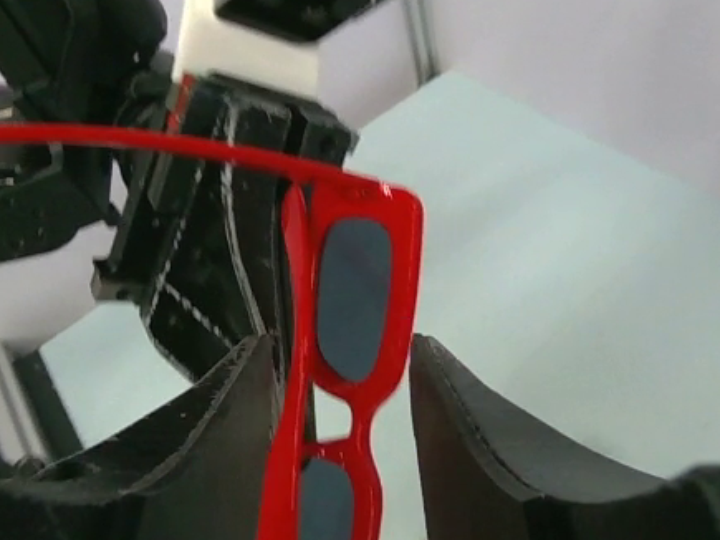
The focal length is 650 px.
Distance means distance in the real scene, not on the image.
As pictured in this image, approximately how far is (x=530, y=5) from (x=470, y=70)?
18.4cm

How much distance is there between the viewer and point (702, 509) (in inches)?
1.31

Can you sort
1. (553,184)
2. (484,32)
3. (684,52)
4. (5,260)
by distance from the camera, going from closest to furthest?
1. (5,260)
2. (684,52)
3. (553,184)
4. (484,32)

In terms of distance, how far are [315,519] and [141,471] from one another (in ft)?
0.434

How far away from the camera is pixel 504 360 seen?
2.140 ft

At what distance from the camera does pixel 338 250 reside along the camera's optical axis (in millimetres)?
197

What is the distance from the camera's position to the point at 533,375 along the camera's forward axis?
63.4 cm

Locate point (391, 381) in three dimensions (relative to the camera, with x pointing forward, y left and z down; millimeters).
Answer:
(188, -9, 32)

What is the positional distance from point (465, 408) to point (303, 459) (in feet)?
0.365

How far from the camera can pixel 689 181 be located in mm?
731

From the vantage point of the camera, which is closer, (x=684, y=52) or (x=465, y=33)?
(x=684, y=52)

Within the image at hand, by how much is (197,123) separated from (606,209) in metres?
0.626

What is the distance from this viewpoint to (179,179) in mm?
226

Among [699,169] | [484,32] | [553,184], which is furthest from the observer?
[484,32]

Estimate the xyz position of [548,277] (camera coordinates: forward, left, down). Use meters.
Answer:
(0.703, -0.203, 0.008)

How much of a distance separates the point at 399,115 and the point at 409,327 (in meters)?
0.799

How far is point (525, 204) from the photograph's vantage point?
2.553 ft

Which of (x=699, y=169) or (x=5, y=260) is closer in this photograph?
(x=5, y=260)

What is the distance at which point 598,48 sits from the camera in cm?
72.1

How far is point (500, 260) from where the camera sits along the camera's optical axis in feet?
2.405

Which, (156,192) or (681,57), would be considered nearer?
(156,192)

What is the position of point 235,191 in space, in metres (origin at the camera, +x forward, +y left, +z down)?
(0.219, 0.042, -0.027)

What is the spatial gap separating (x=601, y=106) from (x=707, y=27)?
17.7 centimetres
